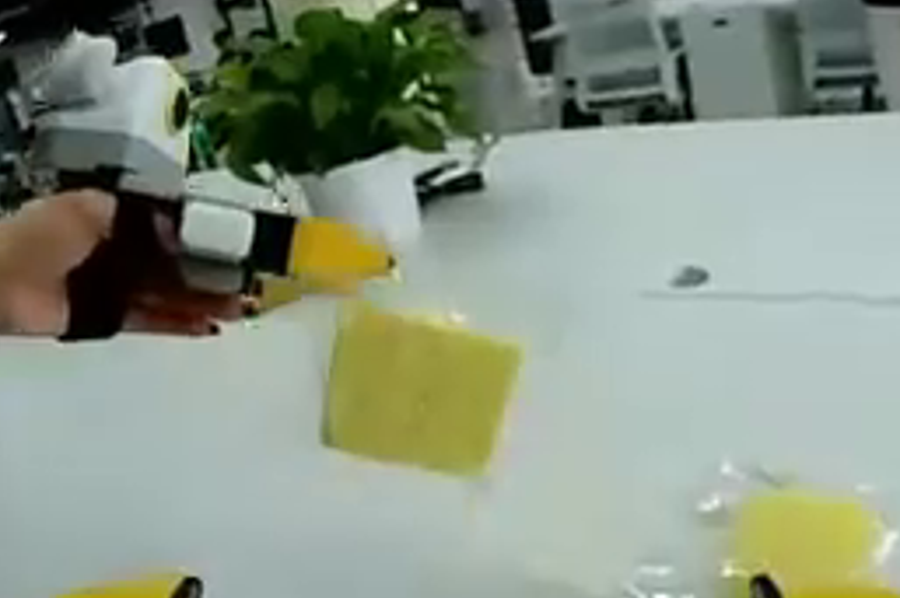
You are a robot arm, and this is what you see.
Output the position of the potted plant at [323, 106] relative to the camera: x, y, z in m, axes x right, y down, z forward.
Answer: [-0.171, -0.173, 0.812]
